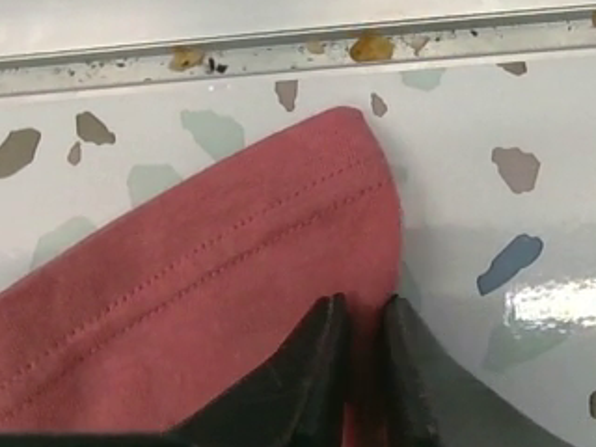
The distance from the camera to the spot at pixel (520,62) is 152 mm.
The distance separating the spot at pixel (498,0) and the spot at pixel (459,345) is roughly 74 mm.
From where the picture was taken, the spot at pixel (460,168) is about 152 mm away.
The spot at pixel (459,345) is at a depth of 149 mm.
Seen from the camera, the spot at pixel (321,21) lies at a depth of 161 mm.
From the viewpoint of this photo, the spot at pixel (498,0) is 155 mm away.
